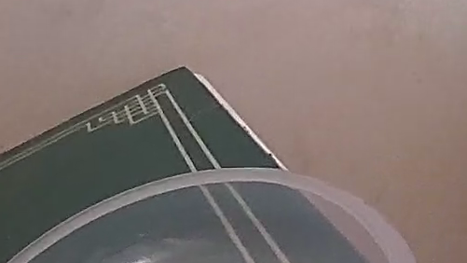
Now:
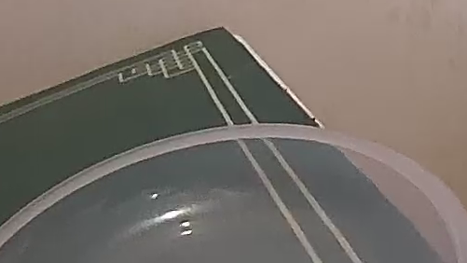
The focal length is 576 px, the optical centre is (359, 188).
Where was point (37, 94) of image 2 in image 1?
[12, 148]
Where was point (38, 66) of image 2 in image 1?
[10, 121]
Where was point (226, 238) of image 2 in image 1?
out of view
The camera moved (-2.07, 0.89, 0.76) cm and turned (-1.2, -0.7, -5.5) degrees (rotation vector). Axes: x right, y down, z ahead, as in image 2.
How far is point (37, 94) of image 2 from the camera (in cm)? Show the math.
Match in image 1: (12, 148)
Lens distortion: too large to triangulate
Depth ≈ 49.5 cm
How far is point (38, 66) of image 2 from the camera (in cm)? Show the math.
Match in image 1: (10, 121)
Lens distortion: too large to triangulate
Depth ≈ 50.5 cm
